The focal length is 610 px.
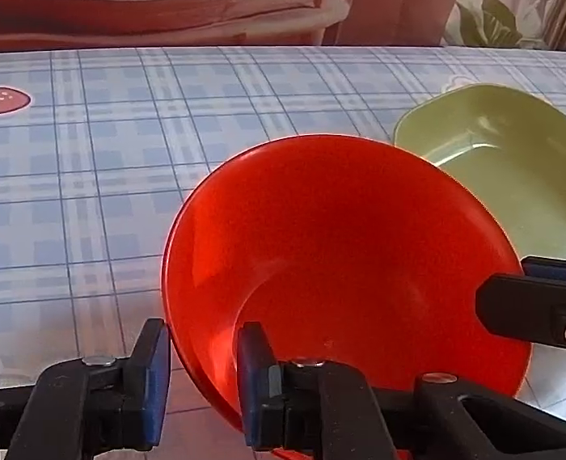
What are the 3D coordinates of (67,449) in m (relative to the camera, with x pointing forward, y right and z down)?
(0.071, -0.027, 0.029)

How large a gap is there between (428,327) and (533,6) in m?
0.512

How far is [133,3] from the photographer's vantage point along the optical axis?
0.417 meters

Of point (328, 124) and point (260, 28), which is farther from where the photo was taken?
point (260, 28)

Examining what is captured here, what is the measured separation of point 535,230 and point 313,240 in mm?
146

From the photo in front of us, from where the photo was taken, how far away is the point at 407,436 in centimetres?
9.7

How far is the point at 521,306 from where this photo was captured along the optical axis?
178 mm

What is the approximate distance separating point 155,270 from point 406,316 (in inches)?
3.89

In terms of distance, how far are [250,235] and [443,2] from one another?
1.431 feet

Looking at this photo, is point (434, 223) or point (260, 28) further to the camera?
point (260, 28)

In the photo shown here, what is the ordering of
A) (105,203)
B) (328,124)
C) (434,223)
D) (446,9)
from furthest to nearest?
1. (446,9)
2. (328,124)
3. (105,203)
4. (434,223)

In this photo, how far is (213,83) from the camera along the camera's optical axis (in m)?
0.331

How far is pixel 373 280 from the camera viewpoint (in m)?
0.218

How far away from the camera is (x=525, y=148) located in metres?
0.325

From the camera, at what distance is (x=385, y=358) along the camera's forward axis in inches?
8.15

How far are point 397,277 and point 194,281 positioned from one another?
7.5 cm

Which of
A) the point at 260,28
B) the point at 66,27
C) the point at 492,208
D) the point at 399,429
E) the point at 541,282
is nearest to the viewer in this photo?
the point at 399,429

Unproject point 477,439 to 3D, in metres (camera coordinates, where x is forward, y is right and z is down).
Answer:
(0.077, 0.027, 0.029)

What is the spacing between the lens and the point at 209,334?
191 millimetres

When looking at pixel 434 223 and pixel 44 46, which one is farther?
pixel 44 46

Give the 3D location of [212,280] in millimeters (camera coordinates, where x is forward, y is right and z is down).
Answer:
(196, -23, 16)

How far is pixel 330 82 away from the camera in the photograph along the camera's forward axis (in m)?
0.355

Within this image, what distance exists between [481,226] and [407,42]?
0.416 meters
